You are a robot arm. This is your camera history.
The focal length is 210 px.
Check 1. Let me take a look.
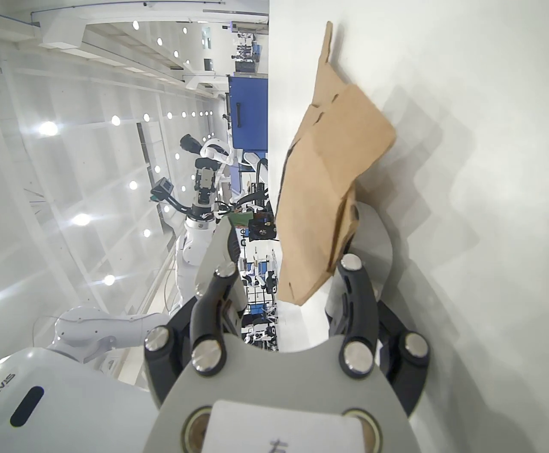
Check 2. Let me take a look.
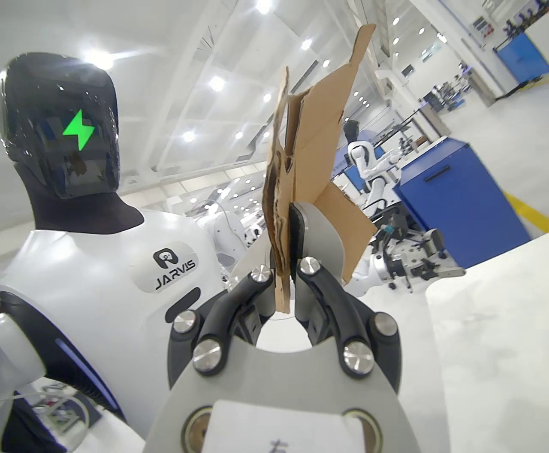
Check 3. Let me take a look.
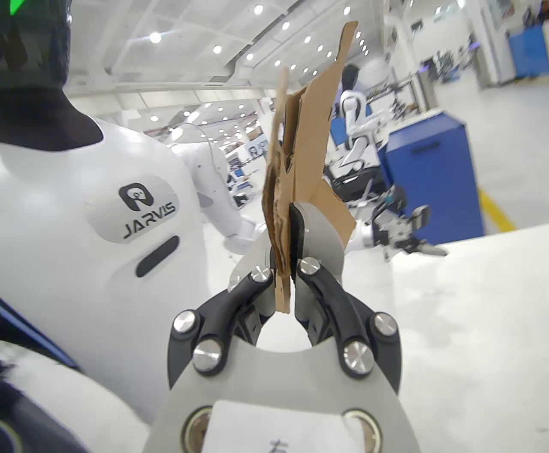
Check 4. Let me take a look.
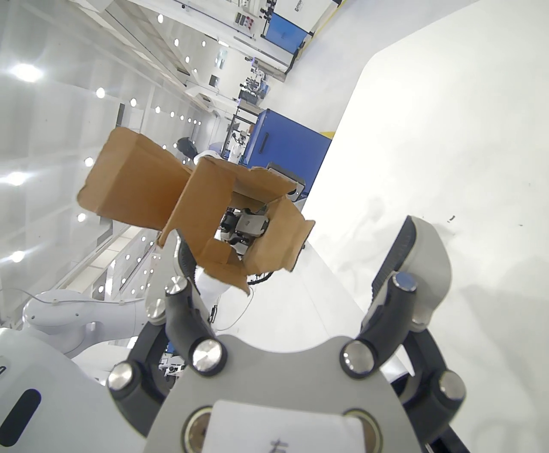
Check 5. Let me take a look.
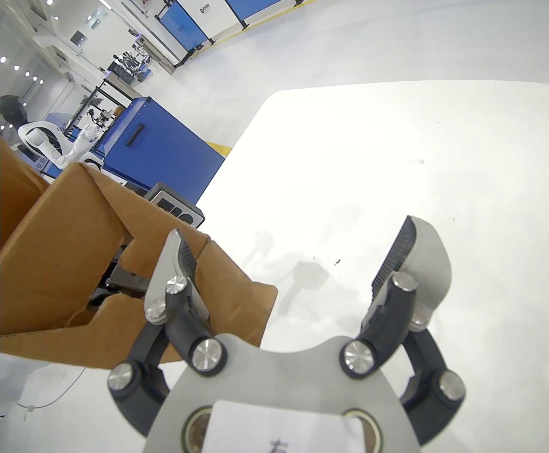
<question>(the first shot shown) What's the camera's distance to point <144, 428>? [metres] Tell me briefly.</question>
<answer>Point <144, 428> sits about 0.32 metres away.</answer>
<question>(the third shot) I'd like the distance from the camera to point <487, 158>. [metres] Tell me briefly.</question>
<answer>Approximately 2.30 metres.</answer>
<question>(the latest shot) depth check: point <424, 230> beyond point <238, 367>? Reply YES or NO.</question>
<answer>YES.</answer>
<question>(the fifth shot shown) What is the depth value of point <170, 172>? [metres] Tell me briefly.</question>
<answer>It's 1.16 metres away.</answer>
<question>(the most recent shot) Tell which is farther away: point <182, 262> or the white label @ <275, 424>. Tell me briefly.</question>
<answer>Point <182, 262> sits farther back.</answer>
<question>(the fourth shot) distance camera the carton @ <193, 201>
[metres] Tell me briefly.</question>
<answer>0.17 metres from the camera.</answer>
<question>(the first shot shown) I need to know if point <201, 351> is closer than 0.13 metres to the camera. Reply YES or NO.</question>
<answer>YES.</answer>
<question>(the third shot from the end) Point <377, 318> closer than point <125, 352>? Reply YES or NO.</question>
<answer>YES.</answer>
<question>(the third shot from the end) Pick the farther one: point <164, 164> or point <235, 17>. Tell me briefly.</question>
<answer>Point <235, 17> is more distant.</answer>
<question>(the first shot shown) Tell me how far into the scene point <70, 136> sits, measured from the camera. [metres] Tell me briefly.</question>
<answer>It's roughly 3.61 metres from the lens.</answer>
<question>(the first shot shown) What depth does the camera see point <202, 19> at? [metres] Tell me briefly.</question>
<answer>Around 4.15 metres.</answer>
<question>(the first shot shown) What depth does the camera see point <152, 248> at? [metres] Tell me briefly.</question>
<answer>Around 5.67 metres.</answer>
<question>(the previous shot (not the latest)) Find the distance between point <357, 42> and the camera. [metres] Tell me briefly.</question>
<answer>Estimated at 2.36 metres.</answer>
